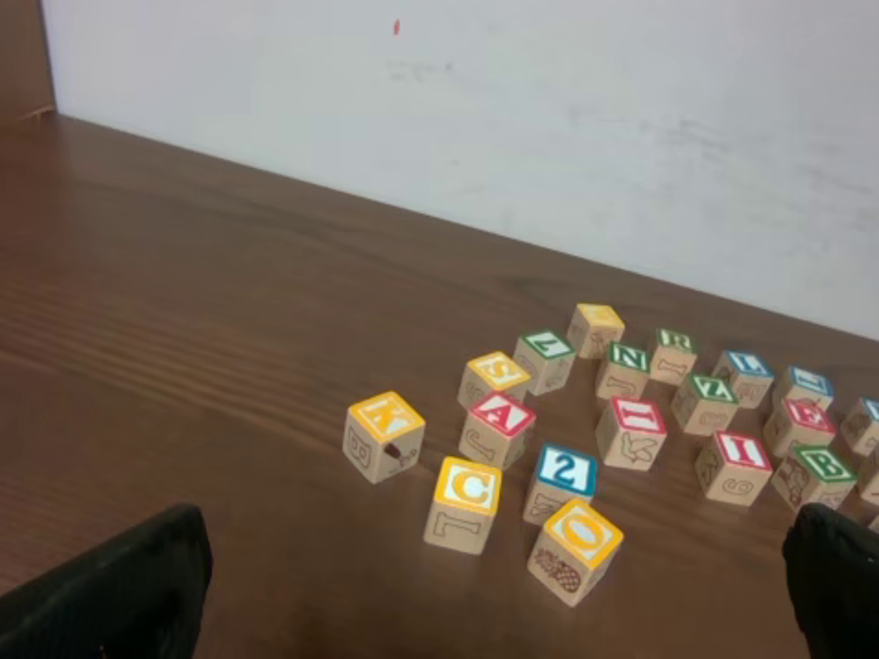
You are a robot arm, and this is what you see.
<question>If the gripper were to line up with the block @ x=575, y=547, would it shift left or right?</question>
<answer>right</answer>
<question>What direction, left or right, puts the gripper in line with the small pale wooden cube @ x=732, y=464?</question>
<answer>right</answer>
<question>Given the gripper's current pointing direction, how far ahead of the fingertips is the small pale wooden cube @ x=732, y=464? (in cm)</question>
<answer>20.3 cm</answer>
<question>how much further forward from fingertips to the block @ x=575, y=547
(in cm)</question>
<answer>12.6 cm</answer>
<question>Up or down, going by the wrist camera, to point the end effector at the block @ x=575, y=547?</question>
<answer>down</answer>
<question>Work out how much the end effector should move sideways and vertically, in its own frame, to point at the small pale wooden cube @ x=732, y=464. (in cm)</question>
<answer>right 13.8 cm, down 14.9 cm</answer>
